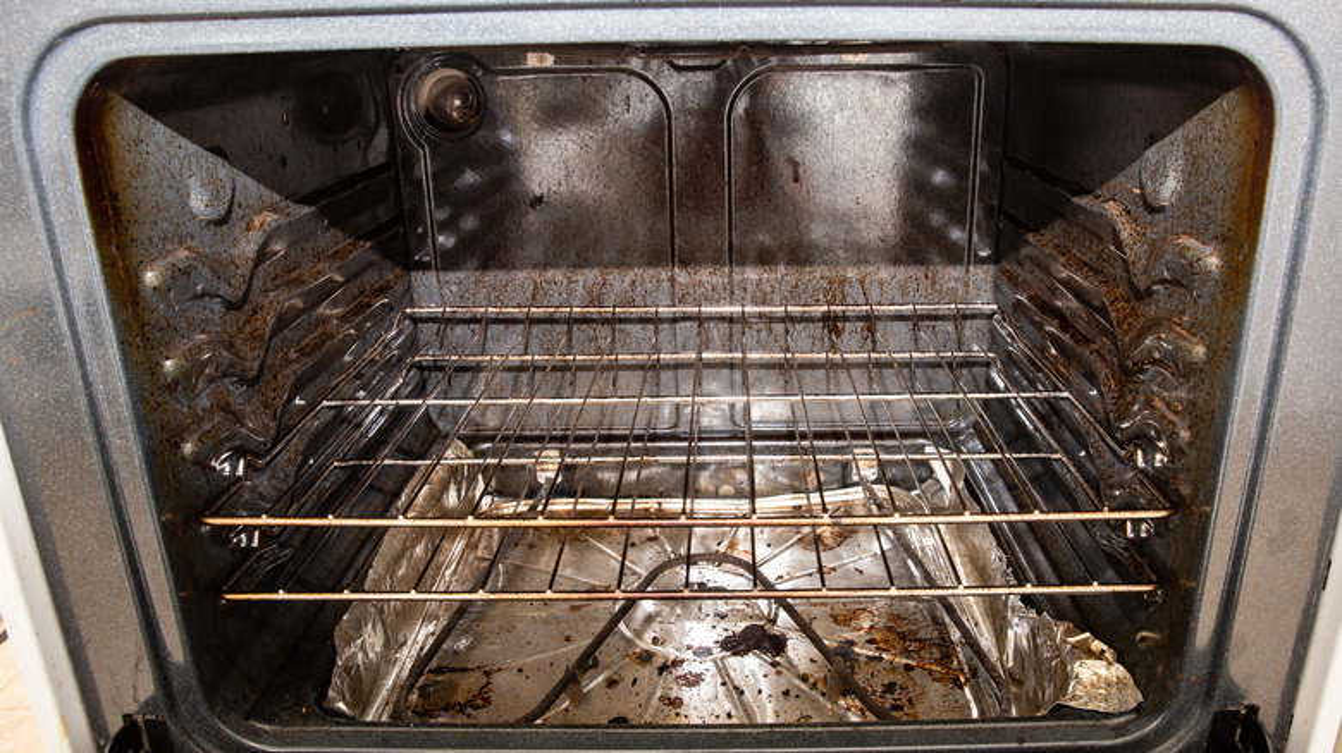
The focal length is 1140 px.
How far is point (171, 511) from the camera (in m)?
0.470
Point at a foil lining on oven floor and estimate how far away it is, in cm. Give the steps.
Position in the image: (713, 635)
Opposite edges: (341, 628), (1112, 655)
Size in pixels = √((1112 - 341)² + (655 - 628)²) = 771 px
Physical size ≈ 41.8 cm
Distance from the camera = focal length × physical size / size in pixels = 1140 × 41.8 / 771 = 61.8 cm
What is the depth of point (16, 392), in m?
0.437
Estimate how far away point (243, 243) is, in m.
0.529
